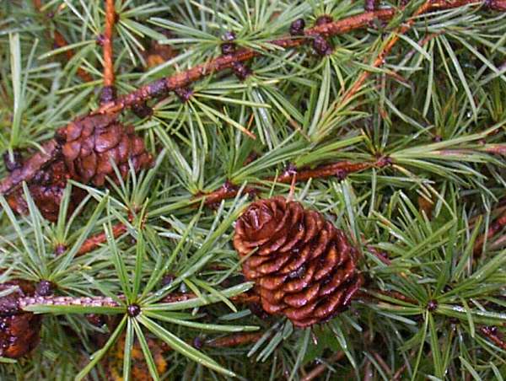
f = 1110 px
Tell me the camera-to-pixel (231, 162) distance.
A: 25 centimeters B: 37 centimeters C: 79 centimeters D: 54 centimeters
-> A: 25 centimeters
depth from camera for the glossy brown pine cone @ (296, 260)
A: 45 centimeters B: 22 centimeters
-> B: 22 centimeters
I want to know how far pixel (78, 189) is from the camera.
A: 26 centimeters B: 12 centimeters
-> A: 26 centimeters
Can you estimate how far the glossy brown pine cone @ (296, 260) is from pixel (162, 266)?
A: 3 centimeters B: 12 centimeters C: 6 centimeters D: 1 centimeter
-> A: 3 centimeters
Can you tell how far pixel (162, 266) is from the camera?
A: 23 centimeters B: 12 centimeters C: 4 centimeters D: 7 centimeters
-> A: 23 centimeters
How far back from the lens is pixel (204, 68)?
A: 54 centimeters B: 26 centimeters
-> B: 26 centimeters
